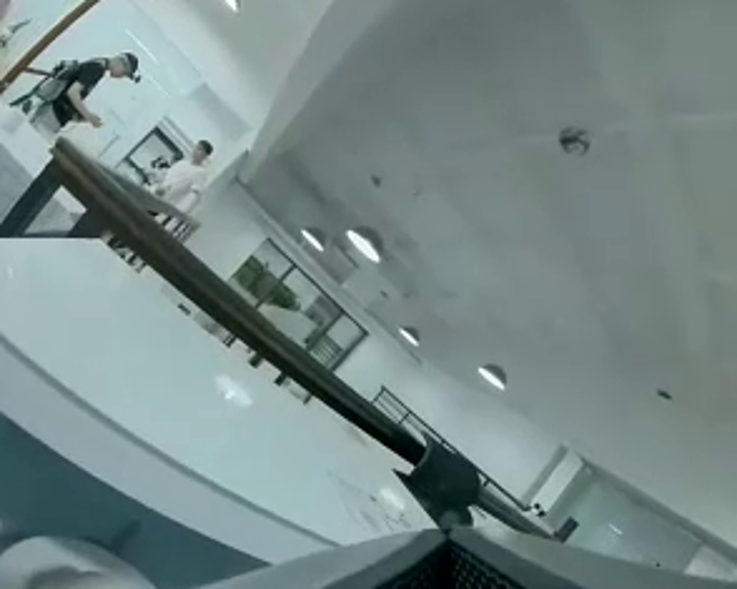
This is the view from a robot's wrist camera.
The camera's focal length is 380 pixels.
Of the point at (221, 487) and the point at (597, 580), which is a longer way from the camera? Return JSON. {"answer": "point at (221, 487)"}
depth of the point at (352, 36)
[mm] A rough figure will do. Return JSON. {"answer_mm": 1697}
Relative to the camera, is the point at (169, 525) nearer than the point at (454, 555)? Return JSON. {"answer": false}
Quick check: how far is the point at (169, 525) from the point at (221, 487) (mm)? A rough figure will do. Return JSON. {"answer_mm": 37}
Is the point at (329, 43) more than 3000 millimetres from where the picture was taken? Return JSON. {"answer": false}
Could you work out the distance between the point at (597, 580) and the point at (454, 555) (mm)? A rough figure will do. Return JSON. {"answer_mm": 42}
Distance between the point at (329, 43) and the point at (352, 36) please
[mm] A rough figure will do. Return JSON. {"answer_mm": 192}
